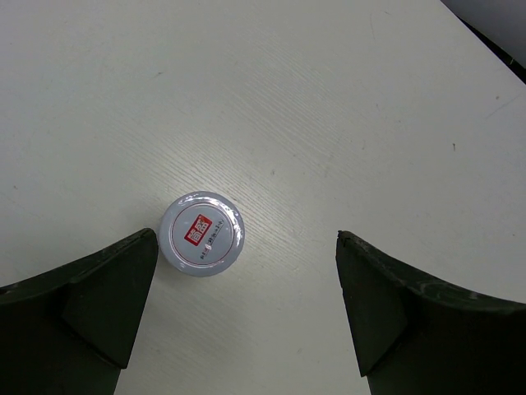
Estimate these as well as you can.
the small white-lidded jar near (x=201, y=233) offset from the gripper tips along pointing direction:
1.7 in.
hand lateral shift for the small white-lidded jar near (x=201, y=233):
Left: 1.3 in.
